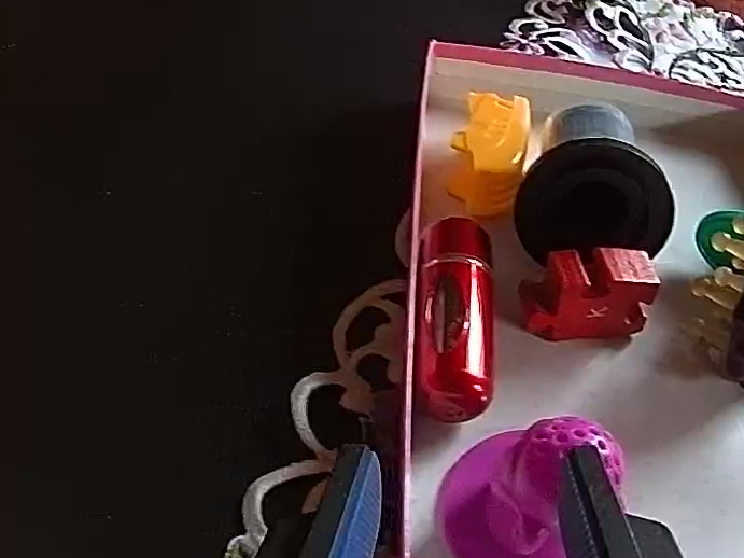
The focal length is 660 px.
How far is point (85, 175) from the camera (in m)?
0.25
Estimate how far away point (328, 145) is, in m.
0.28
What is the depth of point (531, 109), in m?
0.32
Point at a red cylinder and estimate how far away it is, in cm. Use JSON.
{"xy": [455, 280], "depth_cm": 21.1}
